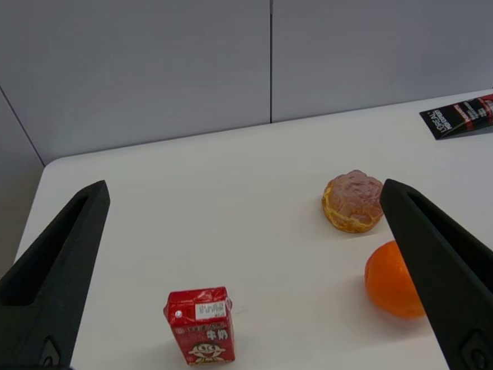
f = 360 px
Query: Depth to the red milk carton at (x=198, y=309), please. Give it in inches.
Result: 11.8 inches
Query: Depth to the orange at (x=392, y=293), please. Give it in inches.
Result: 13.1 inches
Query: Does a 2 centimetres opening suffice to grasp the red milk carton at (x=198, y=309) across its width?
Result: no
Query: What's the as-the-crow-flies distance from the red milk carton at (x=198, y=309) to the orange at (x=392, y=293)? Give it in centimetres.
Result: 18.0 centimetres
